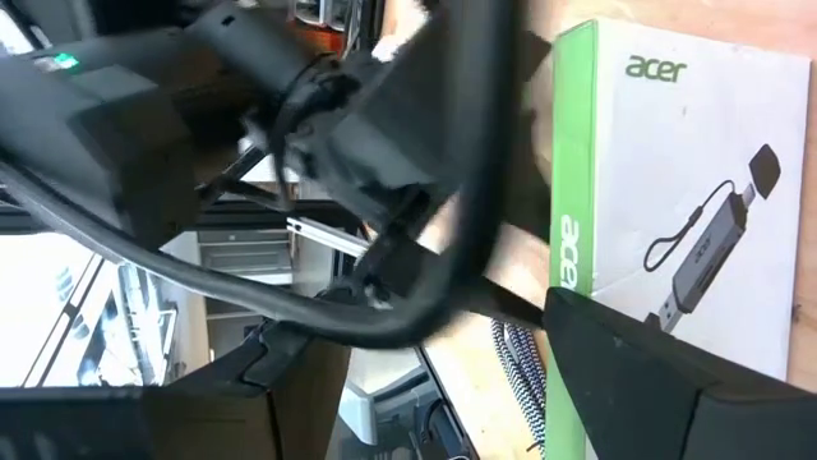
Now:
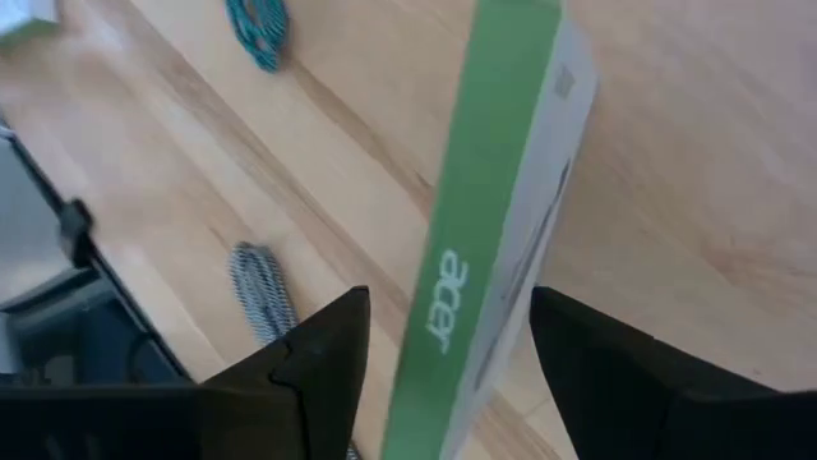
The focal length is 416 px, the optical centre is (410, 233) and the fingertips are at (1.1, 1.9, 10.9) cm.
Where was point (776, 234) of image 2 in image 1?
out of view
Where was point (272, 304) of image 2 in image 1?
[524, 361]
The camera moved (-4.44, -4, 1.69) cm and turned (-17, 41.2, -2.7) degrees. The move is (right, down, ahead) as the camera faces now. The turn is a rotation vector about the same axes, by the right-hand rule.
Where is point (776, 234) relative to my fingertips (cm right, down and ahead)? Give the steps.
In image 1: out of view, so can't triangulate
Depth by eye ≈ 12.3 cm
Right of the camera ≈ 11.0 cm
Down from the camera ≈ 0.0 cm
Offset = (right, down, depth) - fingertips = (11.0, 0.0, 12.3) - (1.1, 1.9, 10.9) = (9.9, -1.9, 1.4) cm
Between the fingers? no
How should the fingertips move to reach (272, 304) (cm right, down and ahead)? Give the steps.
In image 1: (524, 361)
Lens distortion: small
Without the rotation = (524, 361) rotated by (17, -41.2, 2.7) degrees = (204, 231)
Shift in y = 231 - 304 = -73 px
Pixels from centre = 231 - 233 = -2 px
Depth = (focal length · move down - pixels from centre · move ahead) / shift = (416 · (-4) - (-2) · 1.69) / (-73) = (-1664 - (-3.38)) / (-73) = -1660.62 / (-73) = 22.7 cm
Right of the camera = (x - centre x) · depth / focal length = (272 - 410) · 22.7 / 416 = -7.5 cm
Down from the camera = (y - centre y) · depth / focal length = (304 - 233) · 22.7 / 416 = 3.9 cm
Offset = (right, down, depth) - fingertips = (-7.5, 3.9, 22.7) - (1.1, 1.9, 10.9) = (-8.6, 2.0, 11.8) cm
Between the fingers? no
